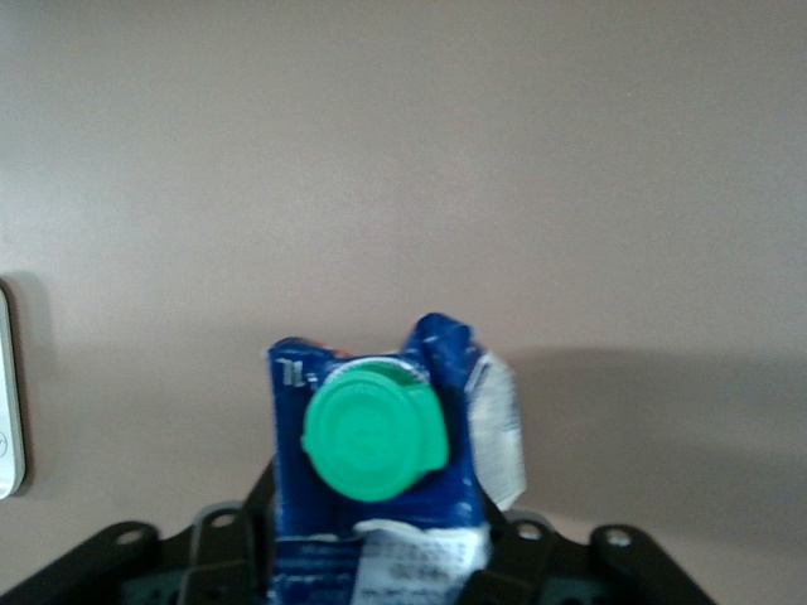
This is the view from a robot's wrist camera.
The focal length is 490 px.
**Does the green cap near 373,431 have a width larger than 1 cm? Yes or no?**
yes

